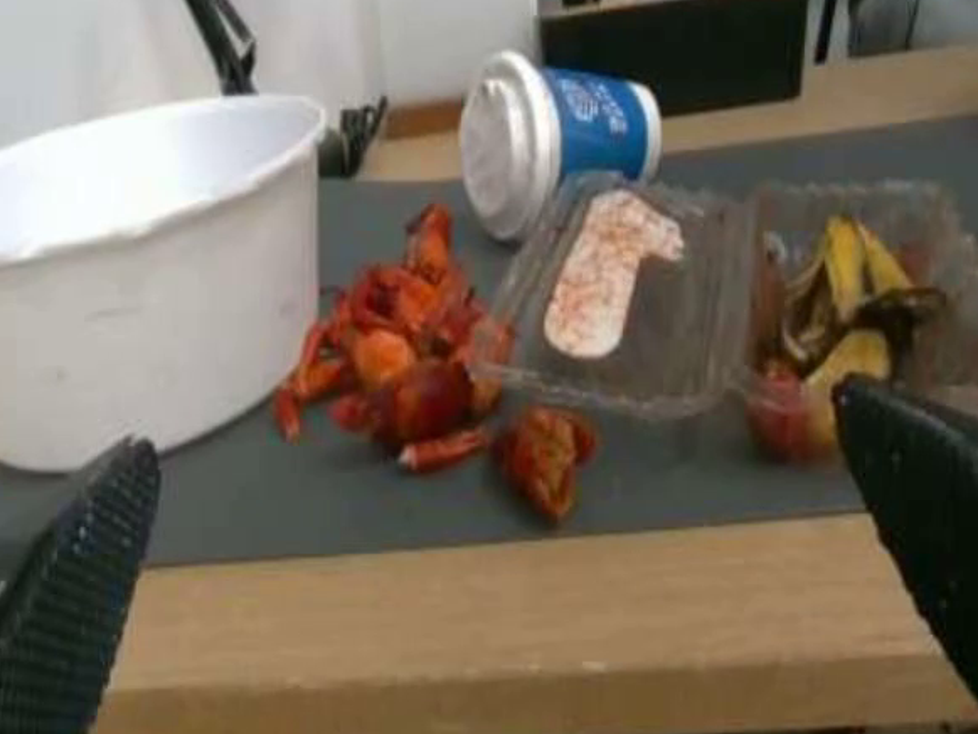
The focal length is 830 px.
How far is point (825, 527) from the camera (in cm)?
27.7
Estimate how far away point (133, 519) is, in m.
0.111
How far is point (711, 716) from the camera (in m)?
0.245
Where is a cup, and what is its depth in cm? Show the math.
Location: (554, 133)
Endpoints: (461, 171), (640, 84)
Apparent size = √((640 - 461)² + (171 - 84)²) = 199 px
Real size ≈ 12.7 cm
Distance = focal length × real size / apparent size = 830 × 12.7 / 199 = 53.0 cm
